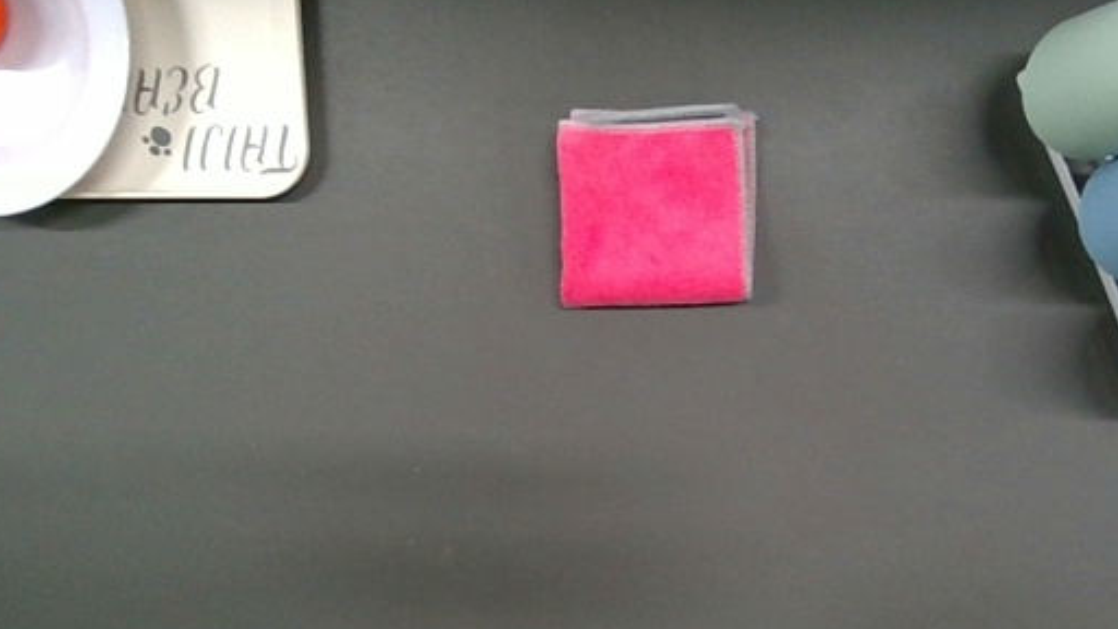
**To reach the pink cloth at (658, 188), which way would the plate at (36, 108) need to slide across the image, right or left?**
right

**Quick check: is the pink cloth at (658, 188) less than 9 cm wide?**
nope

